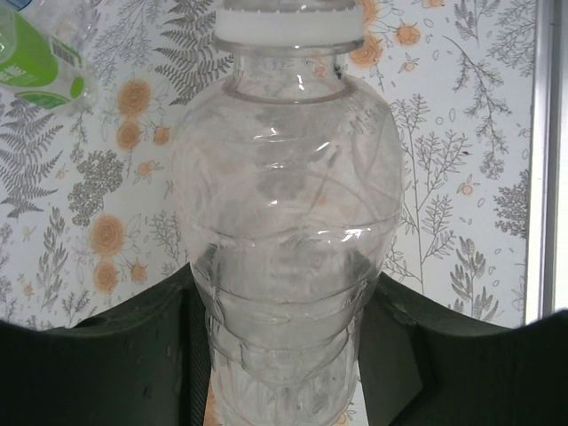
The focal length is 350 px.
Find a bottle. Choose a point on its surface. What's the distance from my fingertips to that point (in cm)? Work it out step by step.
Where the fingertips would meet: pixel (283, 257), depth: about 14.9 cm
Bottle: pixel (42, 70), depth: about 31.0 cm
Forward = object depth - fingertip depth = 31.0 - 14.9 = 16.1 cm
Right of the fingertips: about -21.6 cm
Down from the fingertips: about -14.8 cm
Total distance = sqrt(forward^2 + right^2 + down^2) = sqrt(16.1^2 + (-21.6)^2 + (-14.8)^2) = 30.7 cm
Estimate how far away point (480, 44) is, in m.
0.29
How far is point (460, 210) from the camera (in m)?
0.28
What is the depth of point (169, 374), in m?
0.09
